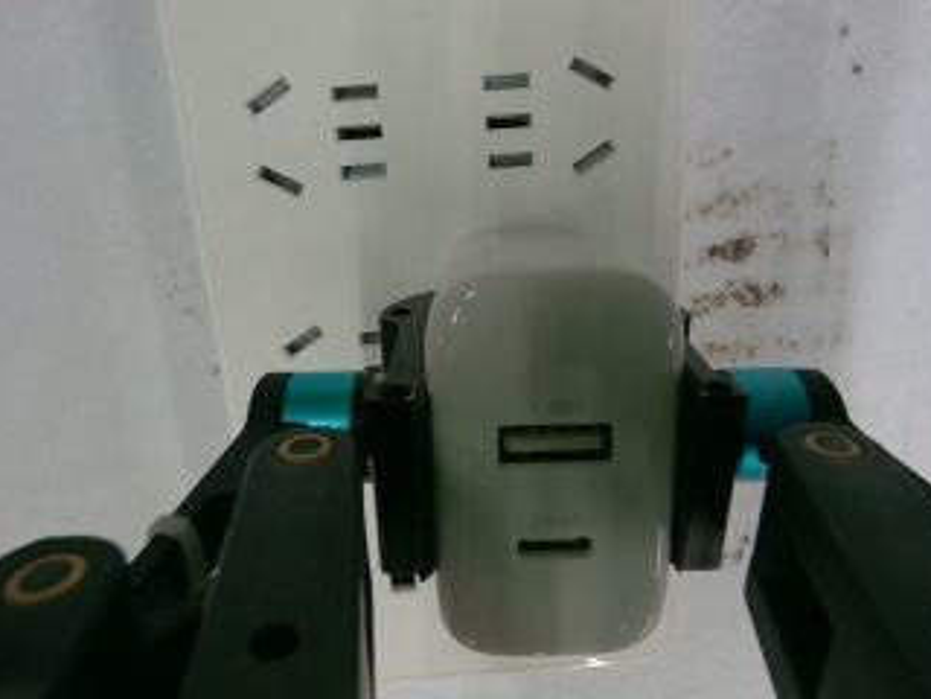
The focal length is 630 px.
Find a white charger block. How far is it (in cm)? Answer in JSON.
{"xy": [557, 339], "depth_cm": 8.0}
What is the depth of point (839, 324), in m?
0.148
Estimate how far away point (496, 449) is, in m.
0.083
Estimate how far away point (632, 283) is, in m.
0.080
